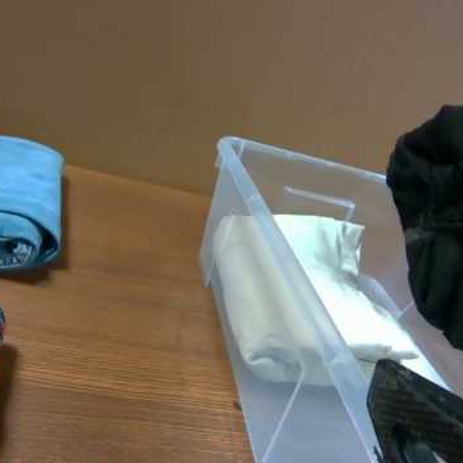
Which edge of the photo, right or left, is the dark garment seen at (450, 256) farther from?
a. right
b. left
b
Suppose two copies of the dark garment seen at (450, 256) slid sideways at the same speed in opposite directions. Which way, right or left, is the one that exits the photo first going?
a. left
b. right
b
